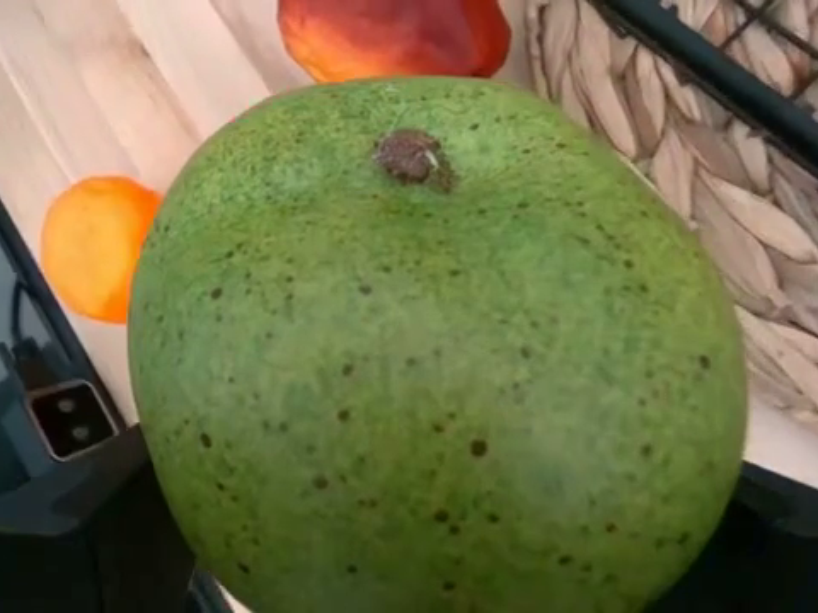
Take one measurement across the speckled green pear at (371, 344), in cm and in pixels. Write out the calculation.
Actual size ~ 7.2 cm
Endpoints: (128, 344), (742, 344)
Apparent size = 742 - 128 = 614 px
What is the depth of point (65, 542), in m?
0.054
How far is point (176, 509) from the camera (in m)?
0.067
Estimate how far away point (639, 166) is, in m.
0.210
